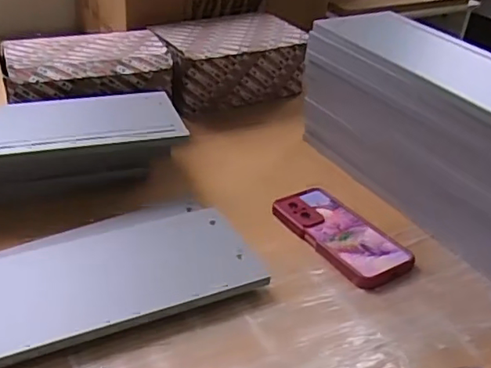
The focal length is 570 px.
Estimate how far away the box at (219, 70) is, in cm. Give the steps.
Edges: (149, 27), (301, 91)
Physical span across the line of sight: about 27.7 cm
Apparent span = sqrt((301 - 149)^2 + (91 - 27)^2) = 165 px
Depth = focal length * physical span / apparent span = 570 * 27.7 / 165 = 95.7 cm
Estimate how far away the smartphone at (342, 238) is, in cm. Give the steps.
Edges: (282, 197), (396, 278)
Physical span across the line of sight: about 16.2 cm
Apparent span = sqrt((396 - 282)^2 + (278 - 197)^2) = 140 px
Depth = focal length * physical span / apparent span = 570 * 16.2 / 140 = 66.0 cm
